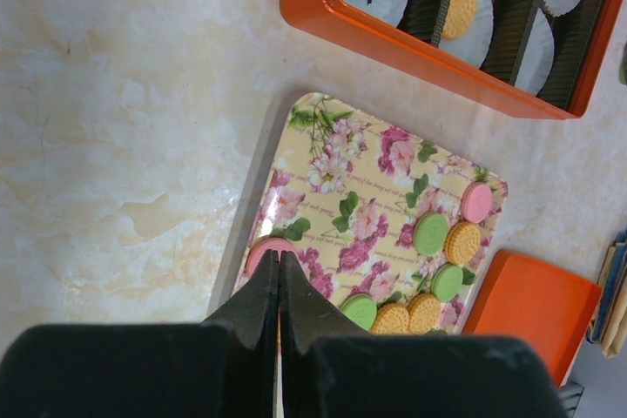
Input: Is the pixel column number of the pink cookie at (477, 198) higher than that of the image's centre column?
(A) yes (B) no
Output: (A)
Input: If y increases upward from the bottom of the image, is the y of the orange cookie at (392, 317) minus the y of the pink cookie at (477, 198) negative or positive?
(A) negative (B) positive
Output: (A)
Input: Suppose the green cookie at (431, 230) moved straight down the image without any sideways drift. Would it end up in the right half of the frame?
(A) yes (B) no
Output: (A)
